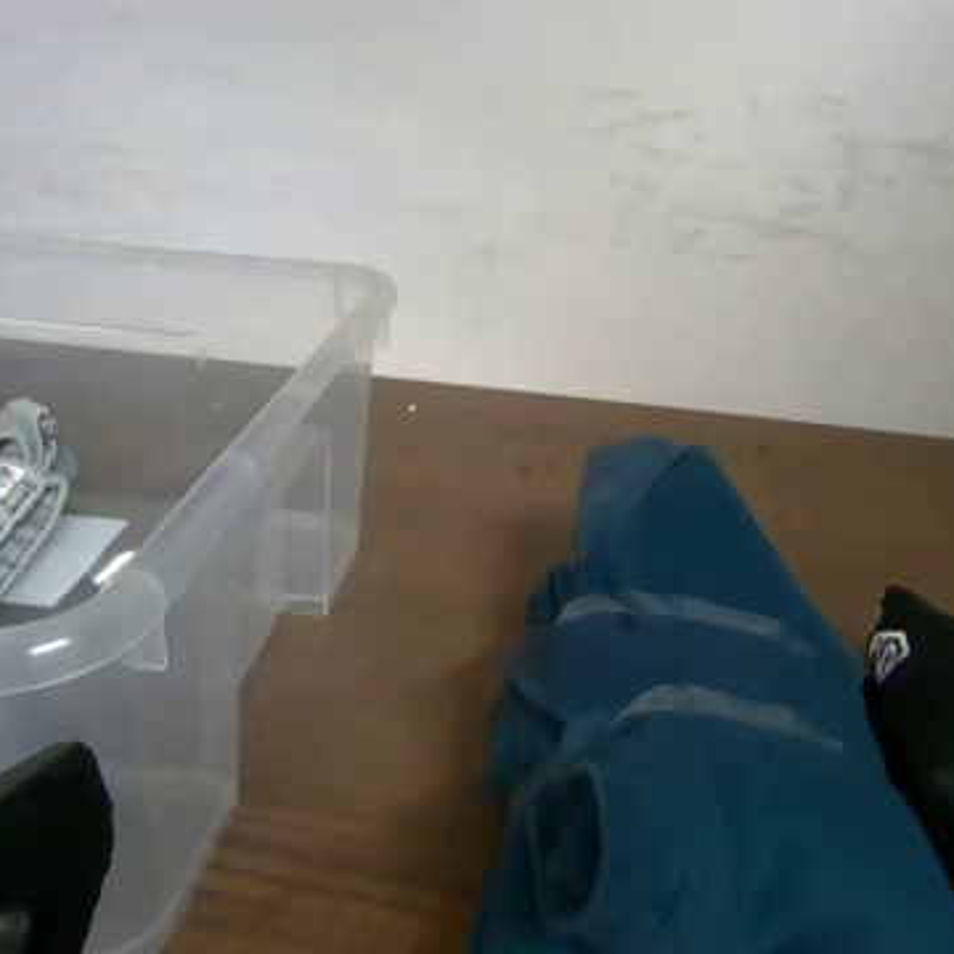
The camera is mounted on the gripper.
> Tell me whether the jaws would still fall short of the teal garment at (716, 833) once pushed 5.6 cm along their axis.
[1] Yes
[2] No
1
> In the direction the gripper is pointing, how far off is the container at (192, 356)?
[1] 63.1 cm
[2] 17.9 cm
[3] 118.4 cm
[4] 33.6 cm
4
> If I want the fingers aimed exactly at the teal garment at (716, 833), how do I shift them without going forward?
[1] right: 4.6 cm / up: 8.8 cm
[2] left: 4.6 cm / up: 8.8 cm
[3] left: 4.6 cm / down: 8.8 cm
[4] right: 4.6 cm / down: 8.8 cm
4
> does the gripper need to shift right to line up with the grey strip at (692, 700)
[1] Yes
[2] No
1
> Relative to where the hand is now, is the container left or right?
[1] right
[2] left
2
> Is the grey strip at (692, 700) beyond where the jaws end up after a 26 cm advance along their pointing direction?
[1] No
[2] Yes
1
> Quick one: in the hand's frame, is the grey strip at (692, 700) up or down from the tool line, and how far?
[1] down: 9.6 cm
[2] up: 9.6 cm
1
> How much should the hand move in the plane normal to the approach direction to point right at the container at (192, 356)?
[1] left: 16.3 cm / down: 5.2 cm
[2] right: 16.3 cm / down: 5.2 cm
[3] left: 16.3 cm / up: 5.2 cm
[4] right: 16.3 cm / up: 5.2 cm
1
